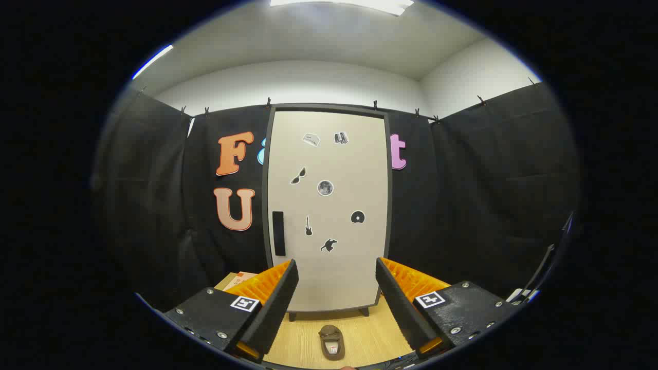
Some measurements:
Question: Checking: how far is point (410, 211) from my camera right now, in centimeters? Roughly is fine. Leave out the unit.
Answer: 106

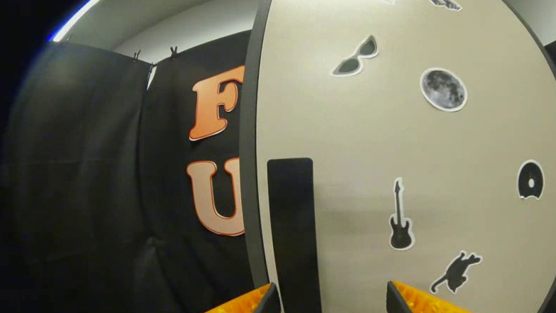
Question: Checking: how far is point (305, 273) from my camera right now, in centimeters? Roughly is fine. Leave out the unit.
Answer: 15

